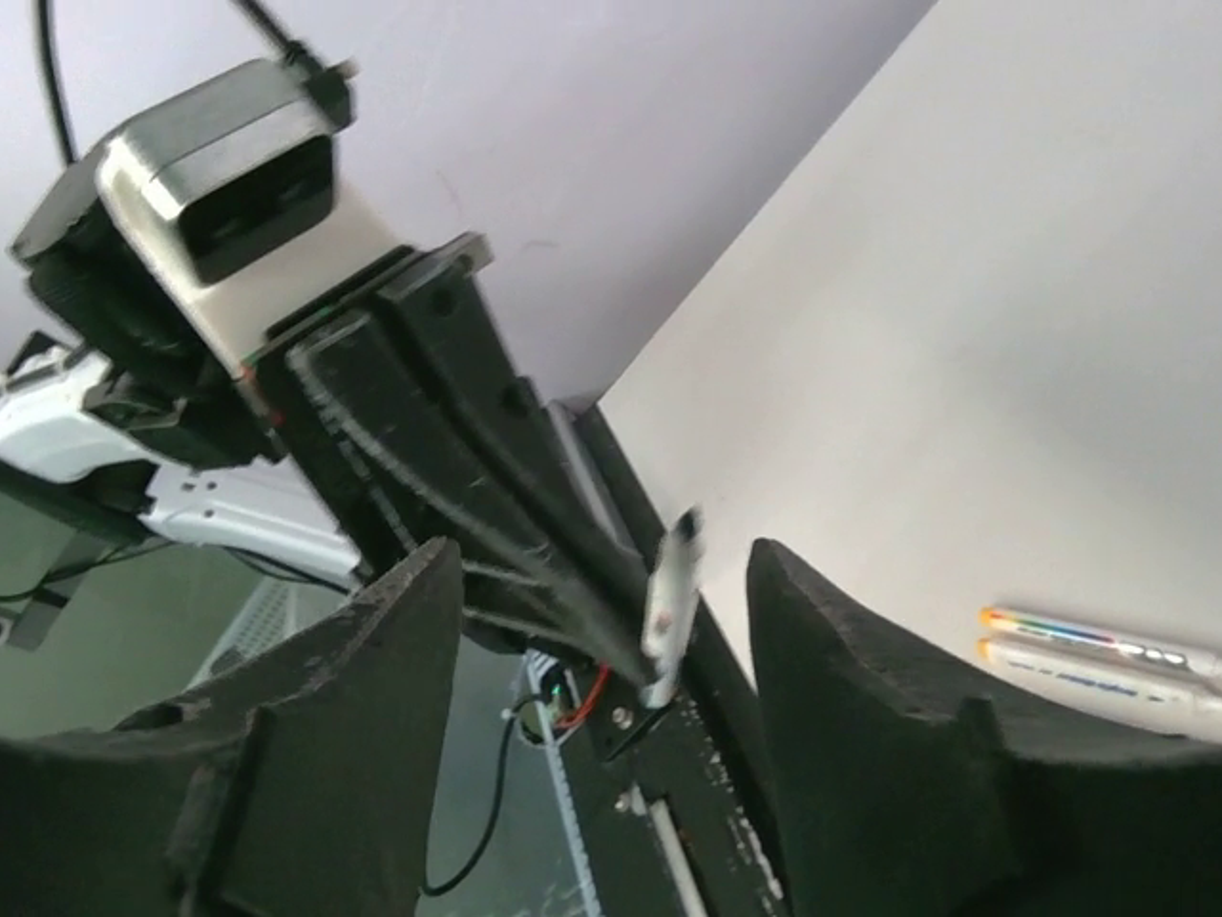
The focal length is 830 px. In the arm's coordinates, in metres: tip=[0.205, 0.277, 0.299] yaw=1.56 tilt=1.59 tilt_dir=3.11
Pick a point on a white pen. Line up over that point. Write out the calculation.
White pen: pixel (1171, 658)
Where the gripper would land: (1209, 852)
Error right in the image ≈ 0.017 m (measured parallel to the ground, though from here the point appears left of the landing spot)
Error up in the image ≈ 0.070 m
Image right, in the arm's axes = (cos(yaw), sin(yaw)) = (cos(1.56), sin(1.56)) = (0.011, 1.000)
Image up, in the arm's axes = (-sin(yaw), cos(yaw)) = (-1.000, 0.011)
Move = error right × image right + error up × image up = 0.017 × (0.011, 1.000) + 0.070 × (-1.000, 0.011) = (-0.070, 0.018) m
Goal = tip + move = (0.205, 0.277) + (-0.070, 0.018) = (0.135, 0.295) m
Distance to move = √((-0.070)² + 0.018²) = 0.072 m
Already lined up (within 0.02 m)? 0.072 ≥ 0.02, so no
